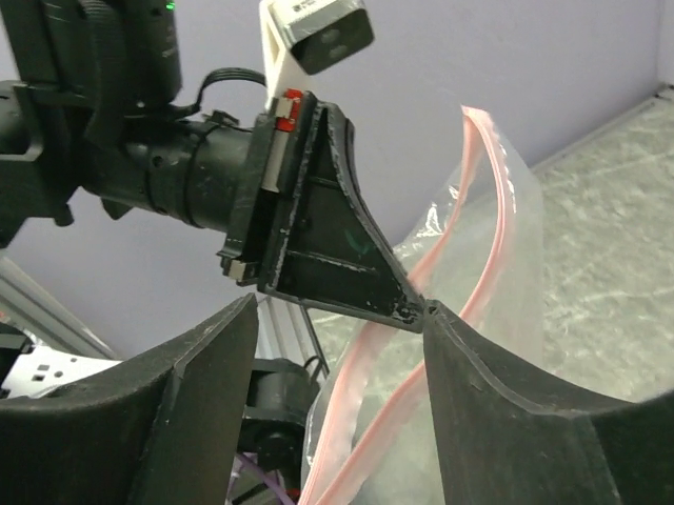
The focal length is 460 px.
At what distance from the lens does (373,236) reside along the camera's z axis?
9.12 inches

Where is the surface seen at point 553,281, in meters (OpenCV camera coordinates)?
(0.266, 0.036, 0.549)

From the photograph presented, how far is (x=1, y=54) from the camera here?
0.508 m

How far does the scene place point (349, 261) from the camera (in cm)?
23.3

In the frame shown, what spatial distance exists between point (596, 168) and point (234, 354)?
686 mm

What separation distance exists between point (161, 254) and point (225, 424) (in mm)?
591

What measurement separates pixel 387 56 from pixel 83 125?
45.7 cm

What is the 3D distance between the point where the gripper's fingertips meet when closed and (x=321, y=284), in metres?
0.085

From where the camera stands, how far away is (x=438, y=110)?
66.1 centimetres

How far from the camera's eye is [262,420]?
0.402 m

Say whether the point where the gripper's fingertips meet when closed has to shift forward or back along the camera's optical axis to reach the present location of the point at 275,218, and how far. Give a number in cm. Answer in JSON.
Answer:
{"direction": "forward", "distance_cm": 7.8}

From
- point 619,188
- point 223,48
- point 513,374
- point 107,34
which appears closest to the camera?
point 513,374

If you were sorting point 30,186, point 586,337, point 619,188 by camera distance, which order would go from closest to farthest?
point 30,186 → point 586,337 → point 619,188

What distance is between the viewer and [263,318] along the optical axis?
728 millimetres

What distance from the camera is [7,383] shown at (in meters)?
0.384

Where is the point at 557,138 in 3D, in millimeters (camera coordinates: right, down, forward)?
(370, -192, 747)

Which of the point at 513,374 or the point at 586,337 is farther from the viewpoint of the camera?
the point at 586,337

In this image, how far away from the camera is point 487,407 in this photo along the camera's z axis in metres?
0.075

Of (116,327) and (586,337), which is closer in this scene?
(586,337)

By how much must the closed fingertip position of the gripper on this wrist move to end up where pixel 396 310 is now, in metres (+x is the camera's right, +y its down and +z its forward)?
(0.030, 0.012, 0.084)

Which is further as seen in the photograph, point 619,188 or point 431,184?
point 431,184

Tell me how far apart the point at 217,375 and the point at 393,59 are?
1.916 ft

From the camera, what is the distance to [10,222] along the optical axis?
9.97 inches

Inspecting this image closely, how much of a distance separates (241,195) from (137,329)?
0.583m

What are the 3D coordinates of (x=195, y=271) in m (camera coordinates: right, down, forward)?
(-0.211, 0.029, 0.693)

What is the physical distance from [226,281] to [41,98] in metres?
0.510

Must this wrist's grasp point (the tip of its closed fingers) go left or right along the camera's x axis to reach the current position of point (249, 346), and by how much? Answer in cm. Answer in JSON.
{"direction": "left", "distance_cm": 2.7}
